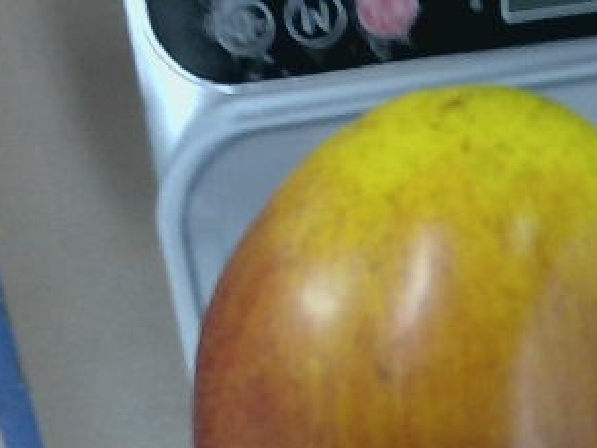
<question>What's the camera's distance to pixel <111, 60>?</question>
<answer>220mm.</answer>
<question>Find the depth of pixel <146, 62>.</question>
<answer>205mm.</answer>
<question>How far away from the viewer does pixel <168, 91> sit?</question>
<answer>206mm.</answer>
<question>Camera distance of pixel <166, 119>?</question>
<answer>209mm.</answer>
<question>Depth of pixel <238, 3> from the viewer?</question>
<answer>199mm.</answer>
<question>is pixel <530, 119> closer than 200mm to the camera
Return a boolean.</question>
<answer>True</answer>
